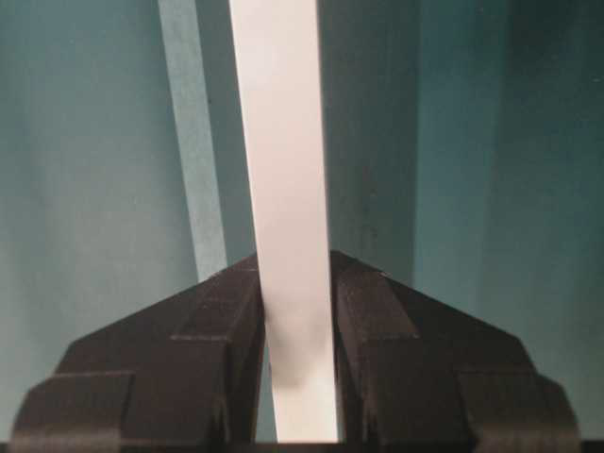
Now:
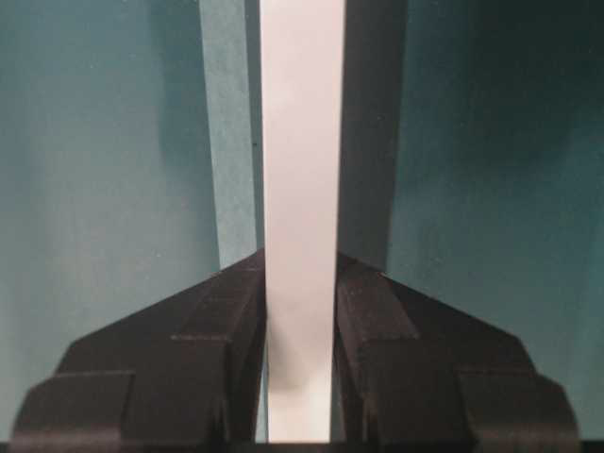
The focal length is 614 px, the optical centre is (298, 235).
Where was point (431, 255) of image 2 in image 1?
[370, 192]
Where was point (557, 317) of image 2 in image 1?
[484, 242]
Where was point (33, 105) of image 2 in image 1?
[23, 77]
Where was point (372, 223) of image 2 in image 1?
hidden
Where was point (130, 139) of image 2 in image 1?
[106, 103]
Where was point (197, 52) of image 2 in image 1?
[157, 25]
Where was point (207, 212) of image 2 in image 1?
[175, 164]
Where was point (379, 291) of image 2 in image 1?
on the gripper
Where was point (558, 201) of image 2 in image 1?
[473, 138]
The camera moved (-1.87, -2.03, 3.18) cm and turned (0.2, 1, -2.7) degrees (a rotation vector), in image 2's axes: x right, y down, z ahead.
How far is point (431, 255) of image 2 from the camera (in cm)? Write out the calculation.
Same point in image 1: (370, 192)
Lens distortion: small
With the camera's turn undone = (370, 192) rotated by (-0.2, -1, 2.7) degrees = (361, 197)
Disparity in x = 361 - 431 = -70 px
Pixels from centre = 361 - 298 = 63 px
Depth = (focal length · move right - pixels from centre · move ahead) / disparity = (614 · (-1.87) - 63 · 3.18) / (-70) = (-1148.18 - 200.34) / (-70) = -1348.52 / (-70) = 19.3 cm
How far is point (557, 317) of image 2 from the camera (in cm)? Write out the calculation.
Same point in image 1: (484, 242)
Lens distortion: small
With the camera's turn undone = (484, 242) rotated by (-0.2, -1, 2.7) degrees = (472, 253)
Disparity in x = 472 - 557 = -85 px
Pixels from centre = 472 - 298 = 174 px
Depth = (focal length · move right - pixels from centre · move ahead) / disparity = (614 · (-1.87) - 174 · 3.18) / (-85) = (-1148.18 - 553.32) / (-85) = -1701.5 / (-85) = 20.0 cm
